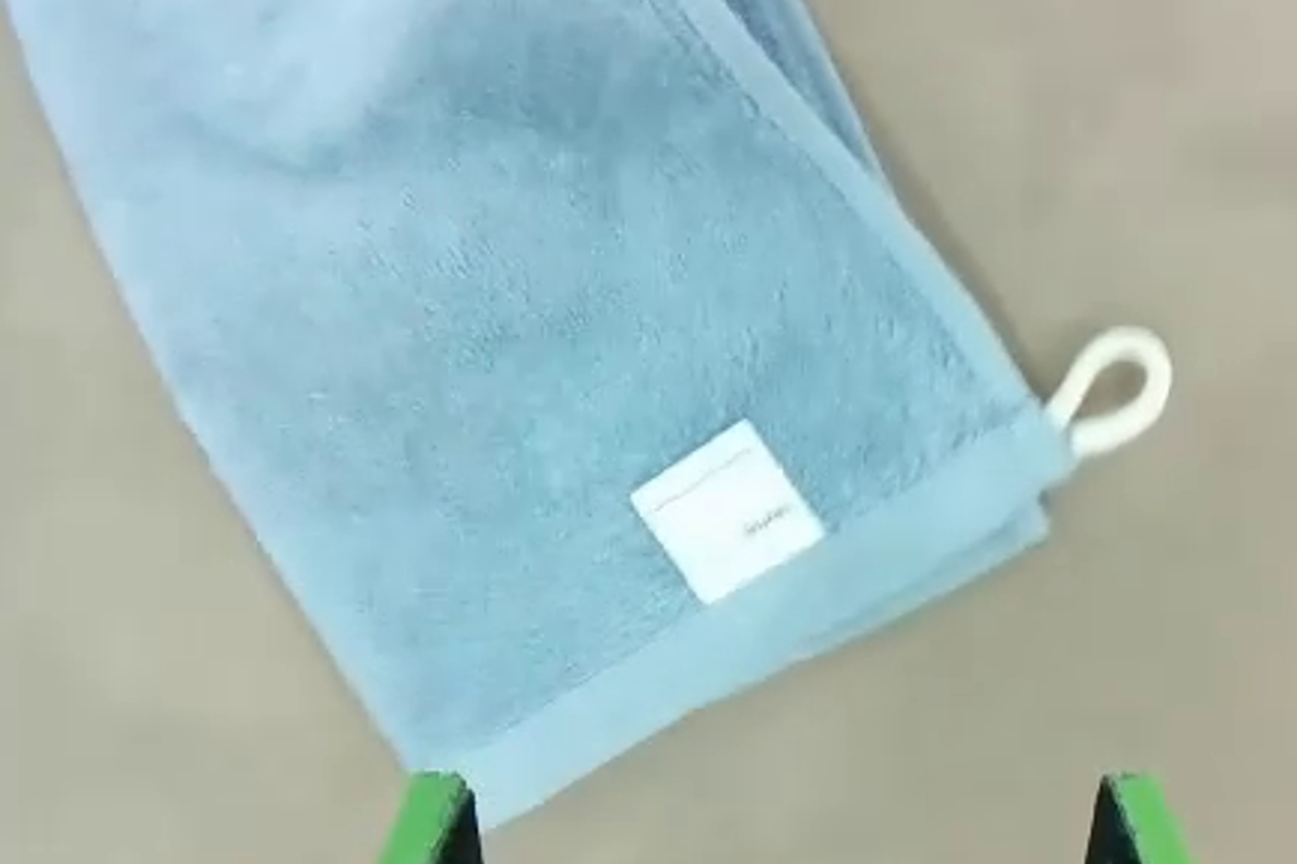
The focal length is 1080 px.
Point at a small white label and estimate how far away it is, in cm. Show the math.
Position in the image: (727, 512)
Endpoints: (687, 455), (765, 572)
Size in pixels = √((765 − 687)² + (572 − 455)²) = 141 px
Actual size ≈ 3.2 cm
Depth = focal length × actual size / size in pixels = 1080 × 3.2 / 141 = 24.5 cm
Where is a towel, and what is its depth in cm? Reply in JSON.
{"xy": [566, 351], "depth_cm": 23.4}
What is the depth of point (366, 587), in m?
0.247
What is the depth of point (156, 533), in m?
0.244
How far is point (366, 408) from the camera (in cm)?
23.7
